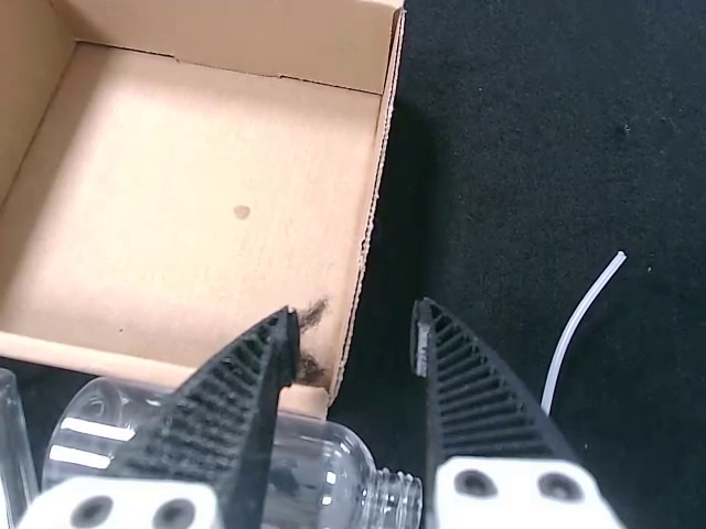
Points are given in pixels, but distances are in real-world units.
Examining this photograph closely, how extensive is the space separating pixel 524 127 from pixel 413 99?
0.05m

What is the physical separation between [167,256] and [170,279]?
0.01 metres

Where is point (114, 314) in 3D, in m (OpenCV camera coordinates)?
(-0.090, 0.022, 0.195)

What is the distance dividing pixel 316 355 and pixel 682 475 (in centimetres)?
13.7

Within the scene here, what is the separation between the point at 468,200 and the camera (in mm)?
213

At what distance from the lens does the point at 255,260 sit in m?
0.20

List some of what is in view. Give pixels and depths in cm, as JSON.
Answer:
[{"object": "bottle", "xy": [321, 475], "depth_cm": 15.9}, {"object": "box", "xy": [200, 198], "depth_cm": 21.2}, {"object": "tube", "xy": [575, 316], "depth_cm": 19.6}]

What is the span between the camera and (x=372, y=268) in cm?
20.3

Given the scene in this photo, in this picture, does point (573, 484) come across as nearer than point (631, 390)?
Yes

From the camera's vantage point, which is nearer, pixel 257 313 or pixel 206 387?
pixel 206 387

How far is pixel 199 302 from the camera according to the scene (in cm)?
19.7

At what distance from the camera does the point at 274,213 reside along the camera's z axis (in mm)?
209

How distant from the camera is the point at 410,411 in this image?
0.18 metres

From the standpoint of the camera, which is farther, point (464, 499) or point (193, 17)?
point (193, 17)

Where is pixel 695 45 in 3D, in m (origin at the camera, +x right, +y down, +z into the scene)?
(0.169, -0.103, 0.242)

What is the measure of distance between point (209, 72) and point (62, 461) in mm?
170

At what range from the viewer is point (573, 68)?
23.7 cm

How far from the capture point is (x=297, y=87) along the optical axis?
23.0 cm
